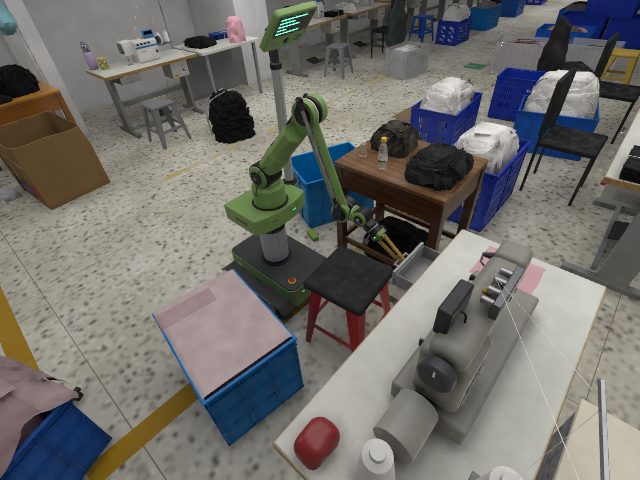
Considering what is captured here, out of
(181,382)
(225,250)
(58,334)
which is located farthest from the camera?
(225,250)

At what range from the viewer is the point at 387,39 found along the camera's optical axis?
612.7cm

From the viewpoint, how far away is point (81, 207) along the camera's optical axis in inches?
128.26

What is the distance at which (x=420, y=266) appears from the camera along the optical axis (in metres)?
1.58

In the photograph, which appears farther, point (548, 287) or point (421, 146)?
point (421, 146)

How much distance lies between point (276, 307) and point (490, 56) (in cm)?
646.6

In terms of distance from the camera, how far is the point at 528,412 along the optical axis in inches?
38.11

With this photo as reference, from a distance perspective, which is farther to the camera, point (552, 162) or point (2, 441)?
point (552, 162)

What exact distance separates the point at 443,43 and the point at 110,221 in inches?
274.34

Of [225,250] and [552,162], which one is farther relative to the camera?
[552,162]

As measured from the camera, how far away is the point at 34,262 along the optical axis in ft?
8.88

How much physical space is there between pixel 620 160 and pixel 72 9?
6244 millimetres

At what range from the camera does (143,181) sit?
3.56m

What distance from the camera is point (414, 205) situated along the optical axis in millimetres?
1885

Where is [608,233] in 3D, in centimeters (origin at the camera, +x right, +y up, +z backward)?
(202.9, 4.6, -245.7)

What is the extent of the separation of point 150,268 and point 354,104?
3.53 metres

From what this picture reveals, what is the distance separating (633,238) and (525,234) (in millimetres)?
698

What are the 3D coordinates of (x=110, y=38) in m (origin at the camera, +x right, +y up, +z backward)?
(-3.057, 2.941, -5.099)

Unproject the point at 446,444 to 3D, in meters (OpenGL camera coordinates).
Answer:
(0.333, -0.538, -0.920)

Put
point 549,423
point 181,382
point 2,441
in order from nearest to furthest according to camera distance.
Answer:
point 549,423 < point 2,441 < point 181,382

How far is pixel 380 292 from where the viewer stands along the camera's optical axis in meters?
1.81

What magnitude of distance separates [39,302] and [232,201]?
1624 millimetres

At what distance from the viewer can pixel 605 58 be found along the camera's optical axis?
3324 mm
